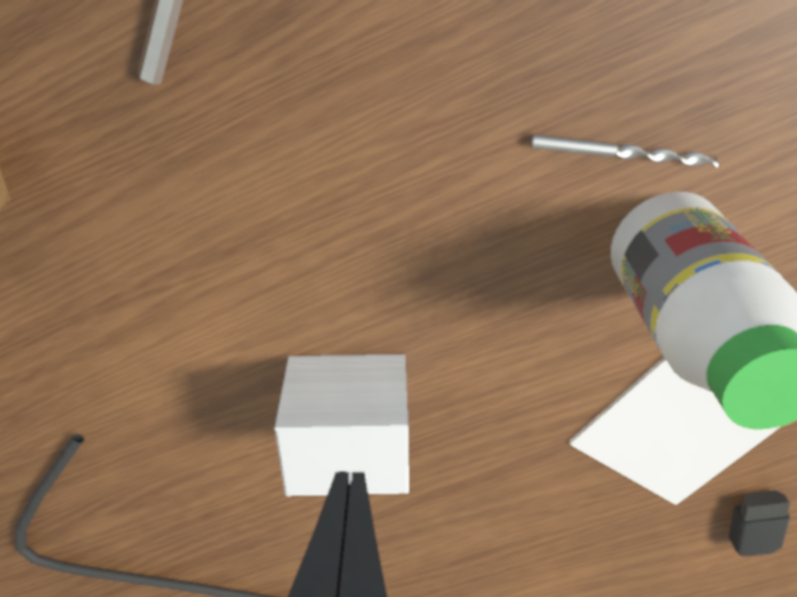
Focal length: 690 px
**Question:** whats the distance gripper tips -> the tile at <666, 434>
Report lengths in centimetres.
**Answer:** 24.4

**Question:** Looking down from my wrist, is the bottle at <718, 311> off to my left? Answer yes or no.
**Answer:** no

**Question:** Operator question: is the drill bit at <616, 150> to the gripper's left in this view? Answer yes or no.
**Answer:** no

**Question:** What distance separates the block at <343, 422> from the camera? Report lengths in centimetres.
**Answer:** 26.9

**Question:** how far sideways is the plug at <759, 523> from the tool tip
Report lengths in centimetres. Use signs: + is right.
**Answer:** 19.7

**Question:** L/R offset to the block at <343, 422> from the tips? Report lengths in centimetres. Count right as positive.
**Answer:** -1.4

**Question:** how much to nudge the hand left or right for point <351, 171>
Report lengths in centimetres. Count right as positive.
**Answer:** -1.0

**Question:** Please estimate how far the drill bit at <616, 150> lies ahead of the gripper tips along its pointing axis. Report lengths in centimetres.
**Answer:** 15.3

